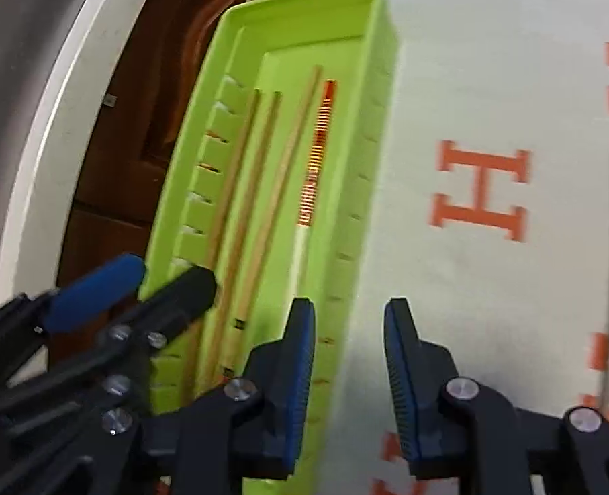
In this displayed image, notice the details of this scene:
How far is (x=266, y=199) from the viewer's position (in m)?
0.247

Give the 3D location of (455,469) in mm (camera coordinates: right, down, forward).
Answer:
(27, 43, 66)

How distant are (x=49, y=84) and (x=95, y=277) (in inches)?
8.86

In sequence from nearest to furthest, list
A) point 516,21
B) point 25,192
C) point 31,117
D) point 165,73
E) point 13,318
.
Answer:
point 13,318 < point 516,21 < point 25,192 < point 31,117 < point 165,73

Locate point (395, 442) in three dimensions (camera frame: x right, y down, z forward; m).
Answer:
(0.042, 0.098, 0.184)

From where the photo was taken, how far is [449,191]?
19.1cm

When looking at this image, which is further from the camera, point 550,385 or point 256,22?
point 256,22

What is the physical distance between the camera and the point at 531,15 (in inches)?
6.94

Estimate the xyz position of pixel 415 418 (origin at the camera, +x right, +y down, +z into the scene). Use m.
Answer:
(0.021, 0.034, 0.074)

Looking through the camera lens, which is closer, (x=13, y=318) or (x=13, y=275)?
(x=13, y=318)

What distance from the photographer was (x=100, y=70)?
10.99 inches

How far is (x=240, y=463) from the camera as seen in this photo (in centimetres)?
7.0

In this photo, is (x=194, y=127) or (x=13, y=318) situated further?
(x=194, y=127)

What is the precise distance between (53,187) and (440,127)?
0.273m

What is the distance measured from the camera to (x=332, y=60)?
0.790 ft

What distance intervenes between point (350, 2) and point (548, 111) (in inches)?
4.99

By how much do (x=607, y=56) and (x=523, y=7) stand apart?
5.8 centimetres

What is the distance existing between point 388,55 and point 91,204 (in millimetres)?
264

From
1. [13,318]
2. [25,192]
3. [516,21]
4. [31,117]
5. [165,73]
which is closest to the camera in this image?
[13,318]

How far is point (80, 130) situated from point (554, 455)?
0.337m

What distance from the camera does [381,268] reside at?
20.4 centimetres

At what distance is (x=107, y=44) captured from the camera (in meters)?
0.278

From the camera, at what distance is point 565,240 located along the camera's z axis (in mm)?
157
